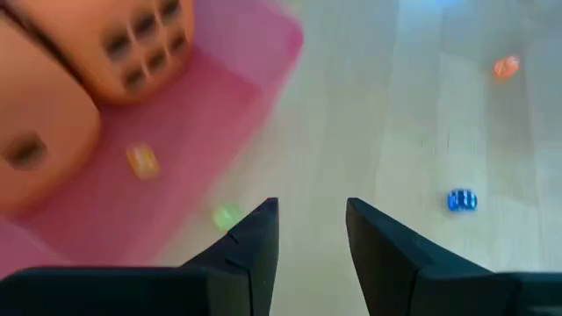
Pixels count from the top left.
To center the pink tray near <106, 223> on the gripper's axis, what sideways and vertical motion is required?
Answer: Left by 13.3 cm, down by 5.2 cm.
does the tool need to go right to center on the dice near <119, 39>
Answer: No.
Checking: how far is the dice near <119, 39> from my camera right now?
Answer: 15.6 cm.
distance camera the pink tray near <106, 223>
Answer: 19.5 cm.
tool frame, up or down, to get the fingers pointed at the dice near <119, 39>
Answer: Up.
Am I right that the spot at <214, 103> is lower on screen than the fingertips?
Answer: No.
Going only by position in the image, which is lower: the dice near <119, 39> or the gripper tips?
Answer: The gripper tips.
